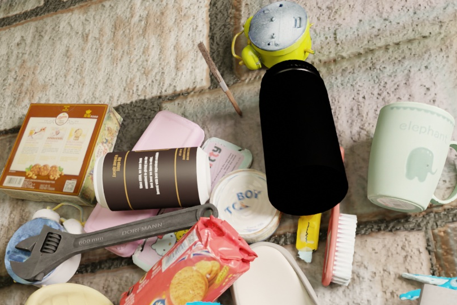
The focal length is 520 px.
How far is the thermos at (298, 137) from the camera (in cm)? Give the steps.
Opposite edges: (289, 60), (311, 214)
True size across the line of sight: about 18.4 cm
Size in pixels = sqrt((311 - 289)^2 + (214 - 60)^2) = 156 px
Distance = focal length * true size / size in pixels = 520 * 18.4 / 156 = 61.3 cm
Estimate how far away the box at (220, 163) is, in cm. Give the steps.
Opposite edges: (201, 127), (113, 252)
True size across the line of sight: about 19.7 cm
Size in pixels = sqrt((201 - 113)^2 + (252 - 127)^2) = 153 px
Distance = focal length * true size / size in pixels = 520 * 19.7 / 153 = 67.0 cm
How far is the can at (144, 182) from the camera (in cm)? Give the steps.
Opposite edges: (93, 183), (210, 175)
True size across the line of sight: about 14.0 cm
Size in pixels = sqrt((210 - 93)^2 + (183 - 175)^2) = 117 px
Distance = focal length * true size / size in pixels = 520 * 14.0 / 117 = 62.2 cm
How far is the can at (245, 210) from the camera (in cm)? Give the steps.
Opposite edges: (227, 173), (268, 238)
True size across the line of sight: about 9.1 cm
Size in pixels = sqrt((268 - 227)^2 + (238 - 173)^2) = 77 px
Distance = focal length * true size / size in pixels = 520 * 9.1 / 77 = 61.5 cm
